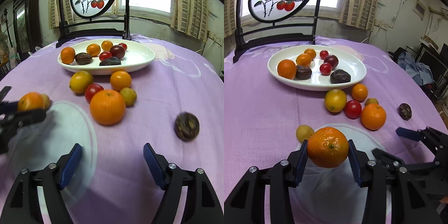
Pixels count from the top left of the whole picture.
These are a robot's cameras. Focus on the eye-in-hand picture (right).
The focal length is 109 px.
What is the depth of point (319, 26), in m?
0.775
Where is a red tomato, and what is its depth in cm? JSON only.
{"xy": [353, 109], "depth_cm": 17.8}
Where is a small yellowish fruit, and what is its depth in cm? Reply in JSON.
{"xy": [304, 133], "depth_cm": 13.6}
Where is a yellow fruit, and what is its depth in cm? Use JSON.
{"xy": [335, 100], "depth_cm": 16.8}
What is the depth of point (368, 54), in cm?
41.3
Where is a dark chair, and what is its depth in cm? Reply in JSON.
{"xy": [273, 37], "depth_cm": 32.6}
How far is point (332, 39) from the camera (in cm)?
46.7
